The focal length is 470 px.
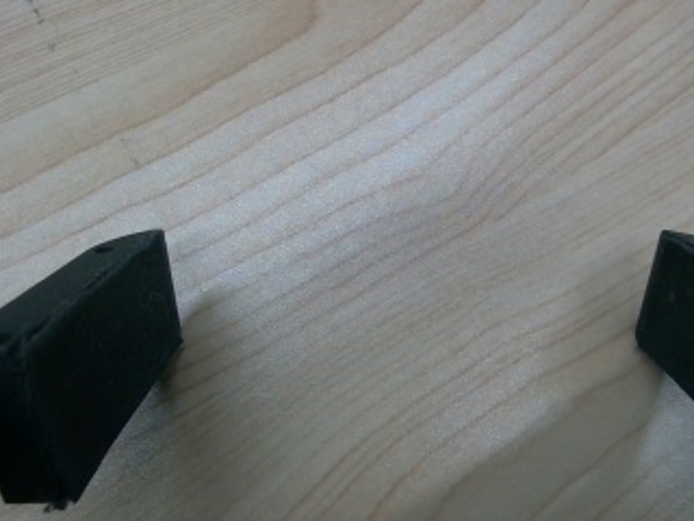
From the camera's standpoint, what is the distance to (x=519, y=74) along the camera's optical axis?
119mm

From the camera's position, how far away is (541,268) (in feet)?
0.33

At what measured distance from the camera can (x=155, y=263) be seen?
3.16 inches

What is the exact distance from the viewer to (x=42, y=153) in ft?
0.38

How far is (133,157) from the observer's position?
11.4 centimetres

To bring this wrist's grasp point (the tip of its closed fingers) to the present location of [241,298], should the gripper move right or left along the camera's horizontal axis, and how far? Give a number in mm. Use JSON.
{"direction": "left", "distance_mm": 39}

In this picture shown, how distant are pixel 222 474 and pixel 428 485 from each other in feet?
0.12

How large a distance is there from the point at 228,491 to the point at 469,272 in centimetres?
6.3

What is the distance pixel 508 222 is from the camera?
0.341ft

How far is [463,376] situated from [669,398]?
0.04 meters

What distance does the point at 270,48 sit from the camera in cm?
12.6

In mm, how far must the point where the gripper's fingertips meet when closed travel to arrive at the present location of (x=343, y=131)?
38

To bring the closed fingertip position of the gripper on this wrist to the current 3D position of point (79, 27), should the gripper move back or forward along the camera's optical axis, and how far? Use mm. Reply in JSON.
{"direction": "forward", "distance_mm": 20}

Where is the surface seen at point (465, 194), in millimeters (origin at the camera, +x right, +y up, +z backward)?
(27, 15, -107)

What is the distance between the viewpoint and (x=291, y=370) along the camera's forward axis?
0.09m

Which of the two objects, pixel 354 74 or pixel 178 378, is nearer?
pixel 178 378

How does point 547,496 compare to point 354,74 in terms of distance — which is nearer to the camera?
point 547,496

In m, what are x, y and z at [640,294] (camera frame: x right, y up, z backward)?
(0.063, -0.007, -0.096)

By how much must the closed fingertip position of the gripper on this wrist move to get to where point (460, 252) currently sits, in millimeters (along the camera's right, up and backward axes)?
(8, 4, 9)

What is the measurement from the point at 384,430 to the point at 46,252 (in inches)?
3.21

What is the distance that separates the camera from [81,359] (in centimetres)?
6.3

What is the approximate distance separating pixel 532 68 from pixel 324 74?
0.179ft

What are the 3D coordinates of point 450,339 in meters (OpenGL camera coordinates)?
(0.021, -0.016, -0.095)

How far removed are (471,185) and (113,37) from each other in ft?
0.34

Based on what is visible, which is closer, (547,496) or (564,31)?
(547,496)
